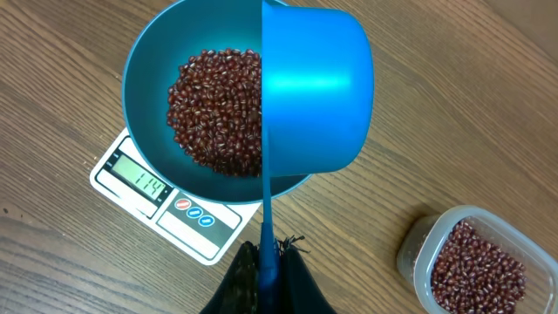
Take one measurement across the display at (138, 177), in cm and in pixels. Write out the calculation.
Real span ≈ 5.1 cm
Opposite edges: (117, 162), (159, 192)
Apparent span = sqrt((159 - 117)^2 + (192 - 162)^2) = 52 px
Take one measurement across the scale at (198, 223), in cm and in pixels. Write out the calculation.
Real span ≈ 15.2 cm
Opposite edges: (106, 152), (236, 236)
Apparent span = sqrt((236 - 106)^2 + (236 - 152)^2) = 155 px
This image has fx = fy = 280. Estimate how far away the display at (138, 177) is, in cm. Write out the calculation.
Distance = focal length * real span / apparent span = 280 * 5.1 / 52 = 27.5 cm
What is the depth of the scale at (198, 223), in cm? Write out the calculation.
Distance = focal length * real span / apparent span = 280 * 15.2 / 155 = 27.5 cm
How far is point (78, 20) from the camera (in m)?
0.29
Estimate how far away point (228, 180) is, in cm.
25.5
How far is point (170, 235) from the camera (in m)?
0.28
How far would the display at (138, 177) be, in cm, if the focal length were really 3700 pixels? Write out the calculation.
Distance = focal length * real span / apparent span = 3700 * 5.1 / 52 = 362.9 cm
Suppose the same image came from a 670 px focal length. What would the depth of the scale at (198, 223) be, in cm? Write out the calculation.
Distance = focal length * real span / apparent span = 670 * 15.2 / 155 = 65.7 cm
